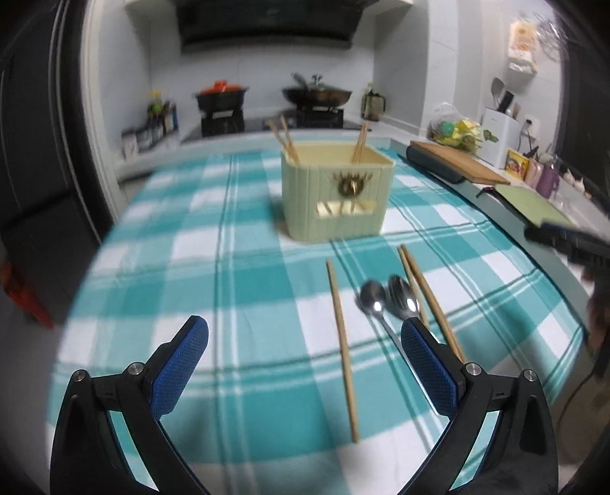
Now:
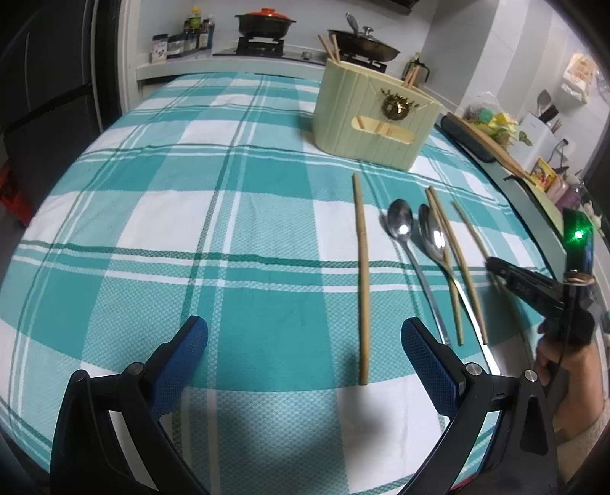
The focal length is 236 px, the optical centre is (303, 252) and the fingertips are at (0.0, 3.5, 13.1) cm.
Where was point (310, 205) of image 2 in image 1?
[294, 307]
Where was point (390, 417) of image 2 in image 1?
[383, 461]
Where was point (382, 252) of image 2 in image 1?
[360, 333]
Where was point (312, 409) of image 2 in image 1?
[320, 466]
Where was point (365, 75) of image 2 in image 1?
[315, 167]
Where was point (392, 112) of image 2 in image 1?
[349, 191]
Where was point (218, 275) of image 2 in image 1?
[234, 384]
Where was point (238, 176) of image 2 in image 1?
[230, 291]
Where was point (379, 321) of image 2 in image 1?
[363, 392]
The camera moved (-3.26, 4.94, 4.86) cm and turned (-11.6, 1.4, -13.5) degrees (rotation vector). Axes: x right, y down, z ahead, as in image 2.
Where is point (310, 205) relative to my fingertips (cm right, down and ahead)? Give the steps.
Same point in image 1: (294, 307)
Lens distortion: small
Without the rotation = (294, 307) rotated by (11.6, -1.4, 13.5) degrees = (282, 255)
Parallax in y = 255 - 205 = 50 px
Pixels from centre = 255 - 252 = 3 px
Depth = (focal length · move down - pixels from centre · move ahead) / parallax = (236 · 4.94 - 3 · 4.86) / 50 = (1165.84 - 14.58) / 50 = 1151.26 / 50 = 23.0 cm
Right of the camera = (x - centre x) · depth / focal length = (310 - 303) · 23.0 / 236 = 0.7 cm
Down from the camera = (y - centre y) · depth / focal length = (205 - 252) · 23.0 / 236 = -4.6 cm
Offset = (right, down, depth) - fingertips = (0.7, -4.6, 23.0) - (0.0, 3.5, 13.1) = (0.7, -8.1, 9.9) cm
Between the fingers? no
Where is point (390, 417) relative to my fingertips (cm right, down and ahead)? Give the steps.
Same point in image 1: (383, 461)
Lens distortion: too large to triangulate
Depth by eye ≈ 11.8 cm
Right of the camera ≈ 5.7 cm
Down from the camera ≈ 10.8 cm
Offset = (right, down, depth) - fingertips = (5.7, 10.8, 11.8) - (0.0, 3.5, 13.1) = (5.7, 7.3, -1.3) cm
Between the fingers? no
